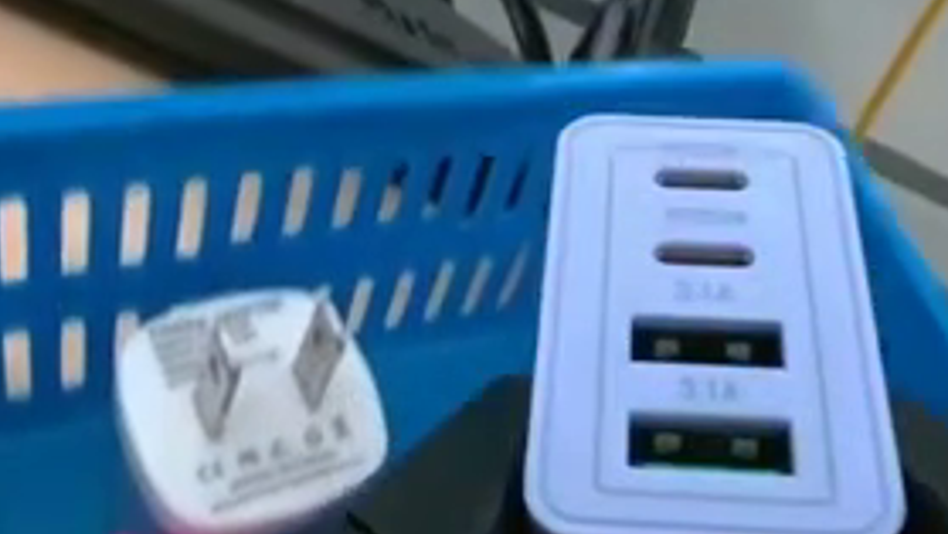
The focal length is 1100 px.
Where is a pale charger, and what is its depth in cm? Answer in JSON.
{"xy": [708, 341], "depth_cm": 9.3}
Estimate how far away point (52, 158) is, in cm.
12.4
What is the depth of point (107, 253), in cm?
13.7
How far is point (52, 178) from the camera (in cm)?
12.6
